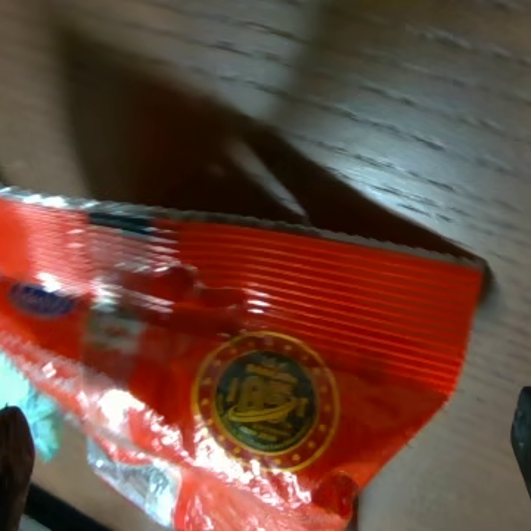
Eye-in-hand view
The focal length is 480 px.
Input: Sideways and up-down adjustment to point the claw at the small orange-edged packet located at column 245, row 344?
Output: left: 3 mm, then up: 15 mm
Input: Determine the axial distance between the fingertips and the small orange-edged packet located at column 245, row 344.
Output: 11 mm
